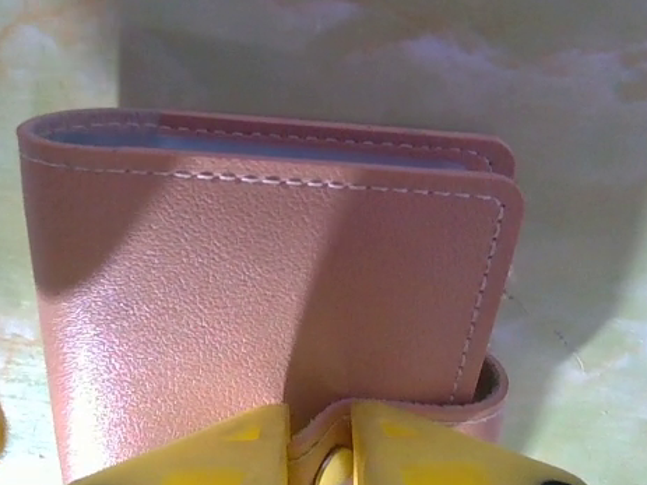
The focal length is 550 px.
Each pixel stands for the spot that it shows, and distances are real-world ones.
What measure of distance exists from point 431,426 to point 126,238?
52 millimetres

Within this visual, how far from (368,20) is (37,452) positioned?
0.387ft

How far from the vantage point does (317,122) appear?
0.086 meters

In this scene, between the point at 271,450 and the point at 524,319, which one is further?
the point at 524,319

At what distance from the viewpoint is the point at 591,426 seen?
0.115m

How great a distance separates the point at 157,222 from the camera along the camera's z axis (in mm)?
78

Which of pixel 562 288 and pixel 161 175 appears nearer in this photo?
pixel 161 175

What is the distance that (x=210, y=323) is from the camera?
0.280ft

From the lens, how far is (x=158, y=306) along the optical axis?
0.276 ft

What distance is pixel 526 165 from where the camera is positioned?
9.2 cm

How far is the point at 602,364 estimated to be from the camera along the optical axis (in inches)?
4.27

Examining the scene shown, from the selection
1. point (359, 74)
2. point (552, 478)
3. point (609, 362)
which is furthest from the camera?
point (609, 362)

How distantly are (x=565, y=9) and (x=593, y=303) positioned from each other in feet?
0.175

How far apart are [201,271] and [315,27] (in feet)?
0.137

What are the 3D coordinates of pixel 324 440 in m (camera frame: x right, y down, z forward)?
(0.000, 0.032, 0.089)

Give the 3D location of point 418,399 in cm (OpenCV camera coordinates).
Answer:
(1.6, 2.6, 9.2)

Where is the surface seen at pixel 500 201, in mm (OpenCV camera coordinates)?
(25, -6, 78)

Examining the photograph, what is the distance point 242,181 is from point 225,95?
0.021 metres

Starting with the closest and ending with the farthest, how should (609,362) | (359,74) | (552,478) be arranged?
(552,478) < (359,74) < (609,362)

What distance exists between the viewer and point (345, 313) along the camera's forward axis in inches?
3.33

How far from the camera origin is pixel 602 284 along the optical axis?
0.101m

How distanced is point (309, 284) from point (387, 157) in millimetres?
24
